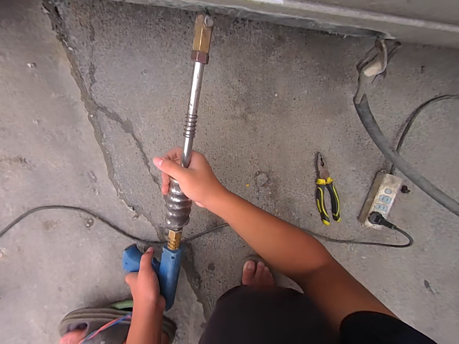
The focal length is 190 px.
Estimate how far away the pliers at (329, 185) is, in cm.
53.0
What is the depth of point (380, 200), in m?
0.518
